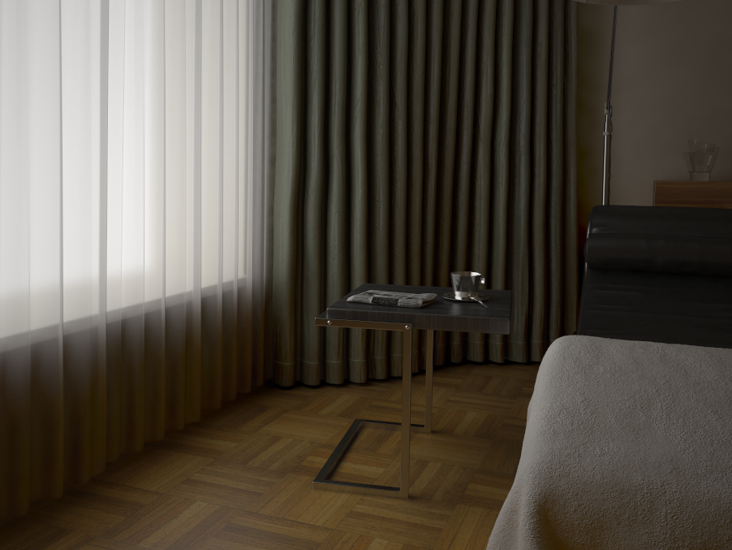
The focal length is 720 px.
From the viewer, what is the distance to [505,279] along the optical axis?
3.42m

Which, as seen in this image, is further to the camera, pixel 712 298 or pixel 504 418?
pixel 504 418

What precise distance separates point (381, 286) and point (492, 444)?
25.5 inches

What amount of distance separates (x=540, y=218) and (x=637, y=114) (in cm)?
77

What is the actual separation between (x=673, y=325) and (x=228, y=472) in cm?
149

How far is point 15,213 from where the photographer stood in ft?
5.74

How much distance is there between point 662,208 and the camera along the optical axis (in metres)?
2.71

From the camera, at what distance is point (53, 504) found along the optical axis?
200 cm

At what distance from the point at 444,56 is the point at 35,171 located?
77.2 inches

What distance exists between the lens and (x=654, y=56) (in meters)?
3.49

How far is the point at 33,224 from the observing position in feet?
6.00

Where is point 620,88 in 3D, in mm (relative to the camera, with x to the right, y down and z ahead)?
(1291, -945, 3563)

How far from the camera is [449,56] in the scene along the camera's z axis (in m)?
3.17

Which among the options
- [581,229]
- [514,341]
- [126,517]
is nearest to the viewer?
[126,517]

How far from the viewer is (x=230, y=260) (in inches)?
106

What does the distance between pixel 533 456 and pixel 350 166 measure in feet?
5.99

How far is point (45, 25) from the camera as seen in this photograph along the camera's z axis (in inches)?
70.2

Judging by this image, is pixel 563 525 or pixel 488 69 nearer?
pixel 563 525

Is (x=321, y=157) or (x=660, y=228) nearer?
(x=660, y=228)

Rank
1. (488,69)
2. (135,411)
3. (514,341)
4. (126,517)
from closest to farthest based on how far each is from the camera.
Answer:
(126,517), (135,411), (488,69), (514,341)

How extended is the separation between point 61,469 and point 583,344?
1.38m

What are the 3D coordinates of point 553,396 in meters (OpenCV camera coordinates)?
(0.40, 0.26, 1.55)

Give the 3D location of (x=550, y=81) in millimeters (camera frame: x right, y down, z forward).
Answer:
(894, -933, 3397)
